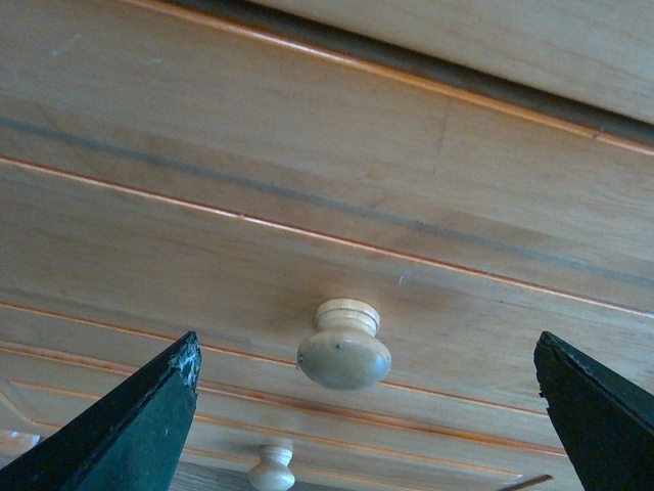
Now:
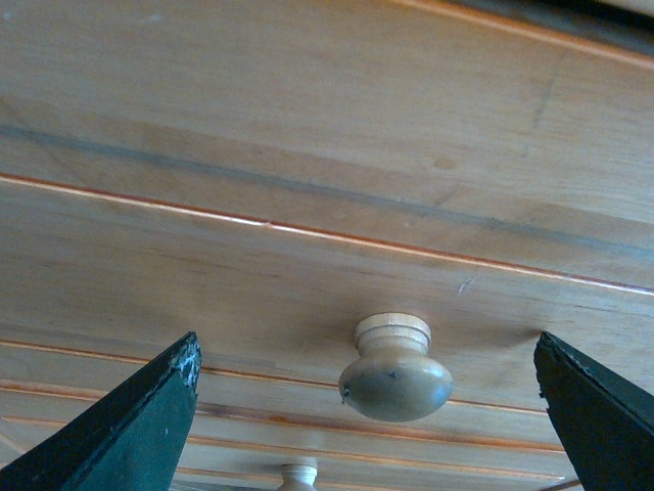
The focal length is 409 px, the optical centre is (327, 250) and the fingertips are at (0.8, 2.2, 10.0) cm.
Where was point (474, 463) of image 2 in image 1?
[436, 454]
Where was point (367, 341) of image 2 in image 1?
[324, 321]
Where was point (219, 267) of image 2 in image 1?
[203, 250]
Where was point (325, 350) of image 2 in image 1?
[293, 330]
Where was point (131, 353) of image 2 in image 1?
[128, 324]
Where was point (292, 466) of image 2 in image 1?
[269, 447]
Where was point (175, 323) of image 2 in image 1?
[166, 298]
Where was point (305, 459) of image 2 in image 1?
[281, 441]
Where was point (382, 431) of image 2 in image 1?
[350, 414]
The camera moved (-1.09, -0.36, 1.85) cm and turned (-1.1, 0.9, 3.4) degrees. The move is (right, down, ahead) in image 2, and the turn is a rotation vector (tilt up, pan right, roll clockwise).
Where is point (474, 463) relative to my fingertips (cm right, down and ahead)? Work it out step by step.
Same point in image 1: (436, 454)
Lens distortion: small
Without the rotation = (436, 454) rotated by (1.1, -0.9, -3.4) degrees = (440, 437)
Shift in x = 440 - 474 = -34 px
Pixels from centre = 440 - 327 = 113 px
Depth = (focal length * move right - pixels from centre * move ahead) / shift = (409 * (-1.09) - 113 * 1.85) / (-34) = (-445.81 - 209.05) / (-34) = -654.86 / (-34) = 19.3 cm
Right of the camera ≈ 7.0 cm
Down from the camera ≈ 10.2 cm
Offset = (right, down, depth) - fingertips = (7.0, 10.2, 19.3) - (0.8, 2.2, 10.0) = (6.2, 8.0, 9.3) cm
If I closed now, would that point be between the fingertips? no
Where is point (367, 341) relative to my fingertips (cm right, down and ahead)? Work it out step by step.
Same point in image 1: (324, 321)
Lens distortion: small
Without the rotation = (324, 321) rotated by (1.1, -0.9, -3.4) degrees = (322, 313)
Shift in x = 322 - 367 = -45 px
Pixels from centre = 322 - 327 = -5 px
Depth = (focal length * move right - pixels from centre * move ahead) / shift = (409 * (-1.09) - (-5) * 1.85) / (-45) = (-445.81 - (-9.25)) / (-45) = -436.56 / (-45) = 9.7 cm
Right of the camera = (x - centre x) * depth / focal length = (367 - 327) * 9.7 / 409 = 0.9 cm
Down from the camera = (y - centre y) * depth / focal length = (341 - 250) * 9.7 / 409 = 2.2 cm
Offset = (right, down, depth) - fingertips = (0.9, 2.2, 9.7) - (0.8, 2.2, 10.0) = (0.1, 0.0, -0.3) cm
If I closed now, would that point be between the fingertips? yes
